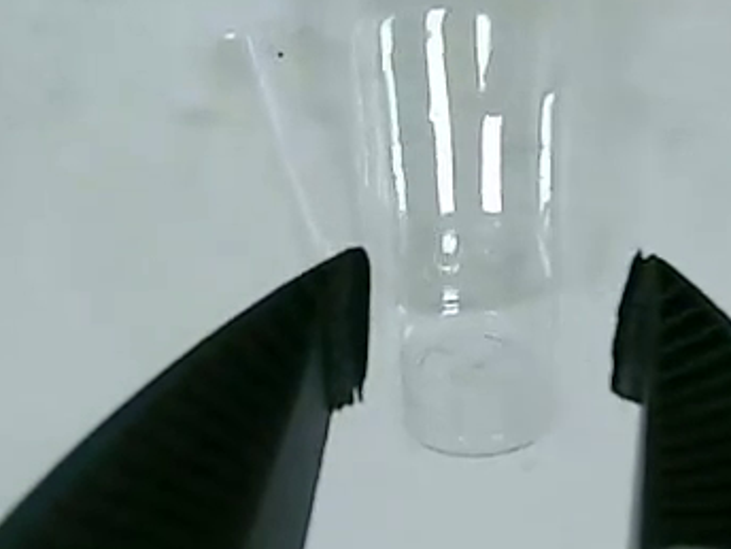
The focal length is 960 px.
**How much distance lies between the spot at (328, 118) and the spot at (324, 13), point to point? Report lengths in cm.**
about 2.3 cm

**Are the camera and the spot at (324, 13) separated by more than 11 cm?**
yes

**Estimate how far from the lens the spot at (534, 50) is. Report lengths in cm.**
about 18.9 cm

